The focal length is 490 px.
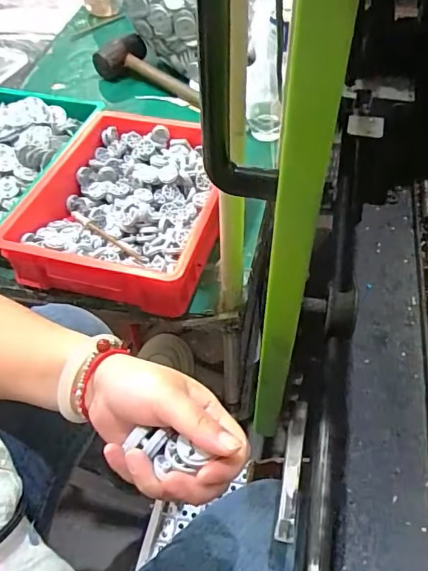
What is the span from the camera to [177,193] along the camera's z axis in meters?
0.751

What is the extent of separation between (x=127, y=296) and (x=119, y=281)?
3.5 cm

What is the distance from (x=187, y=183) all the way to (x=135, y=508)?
0.861 m

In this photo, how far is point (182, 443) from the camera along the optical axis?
30.3cm

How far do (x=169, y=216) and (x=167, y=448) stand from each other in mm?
465

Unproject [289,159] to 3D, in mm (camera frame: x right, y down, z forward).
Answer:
(41, -67, 258)

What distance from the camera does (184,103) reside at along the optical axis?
3.298 ft

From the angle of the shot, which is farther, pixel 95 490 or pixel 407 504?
pixel 95 490

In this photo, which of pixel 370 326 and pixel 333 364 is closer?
pixel 333 364

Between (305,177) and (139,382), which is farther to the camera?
(139,382)

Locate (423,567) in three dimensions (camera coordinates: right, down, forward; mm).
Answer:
(181, 244, 422)

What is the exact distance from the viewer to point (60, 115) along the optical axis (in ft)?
2.931

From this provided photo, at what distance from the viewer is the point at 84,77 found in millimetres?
1116

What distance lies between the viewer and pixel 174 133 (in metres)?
0.805

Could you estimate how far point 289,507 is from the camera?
40.3 cm

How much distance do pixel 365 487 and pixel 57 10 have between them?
1.718m

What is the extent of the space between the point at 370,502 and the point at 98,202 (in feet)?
1.884

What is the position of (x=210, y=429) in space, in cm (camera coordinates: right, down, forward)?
(-0.2, 8.5, 28.8)

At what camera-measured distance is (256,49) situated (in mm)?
1043

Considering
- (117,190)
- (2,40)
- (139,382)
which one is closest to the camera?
(139,382)

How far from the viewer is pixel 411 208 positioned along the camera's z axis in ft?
2.341

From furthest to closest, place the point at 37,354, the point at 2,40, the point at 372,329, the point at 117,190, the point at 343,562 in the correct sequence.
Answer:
the point at 2,40
the point at 117,190
the point at 372,329
the point at 343,562
the point at 37,354

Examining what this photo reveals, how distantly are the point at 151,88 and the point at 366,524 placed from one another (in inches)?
36.26
